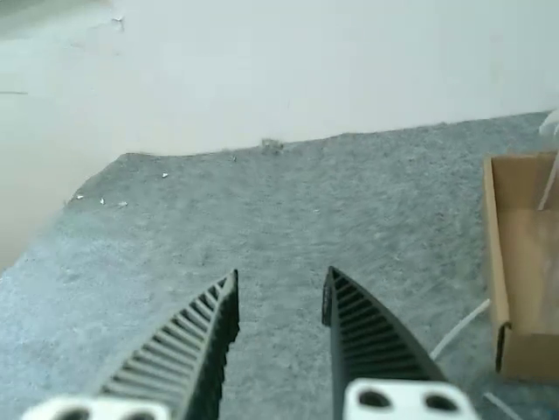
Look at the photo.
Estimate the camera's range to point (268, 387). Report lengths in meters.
Approximately 0.253 meters.

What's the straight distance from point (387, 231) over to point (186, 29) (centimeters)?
Approximately 35.4 centimeters.

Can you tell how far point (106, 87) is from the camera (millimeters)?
Approximately 587 millimeters.

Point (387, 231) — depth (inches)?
Approximately 12.5 inches.

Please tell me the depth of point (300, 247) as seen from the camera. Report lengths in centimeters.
Approximately 33.2 centimeters.

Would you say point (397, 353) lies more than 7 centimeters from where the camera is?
Yes.

